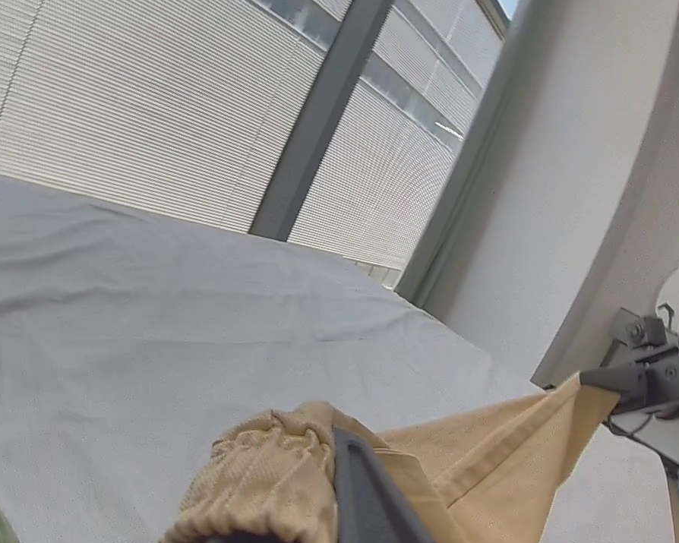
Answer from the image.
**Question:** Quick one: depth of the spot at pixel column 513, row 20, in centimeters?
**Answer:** 194.4 cm

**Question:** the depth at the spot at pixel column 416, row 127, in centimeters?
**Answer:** 186.2 cm

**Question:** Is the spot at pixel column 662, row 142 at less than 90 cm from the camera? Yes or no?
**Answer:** No

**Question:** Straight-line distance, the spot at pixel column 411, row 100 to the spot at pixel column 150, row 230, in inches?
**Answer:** 53.8 in

